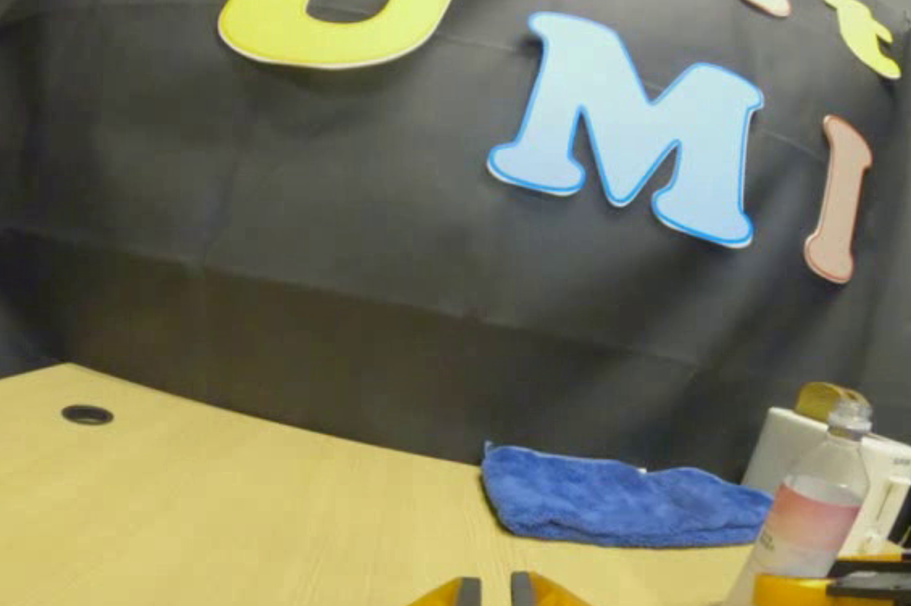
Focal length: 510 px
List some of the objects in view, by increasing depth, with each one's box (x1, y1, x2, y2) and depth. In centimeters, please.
1. blue towel: [482, 443, 771, 548]; 49.7 cm
2. blue letter M: [489, 11, 764, 248]; 61.5 cm

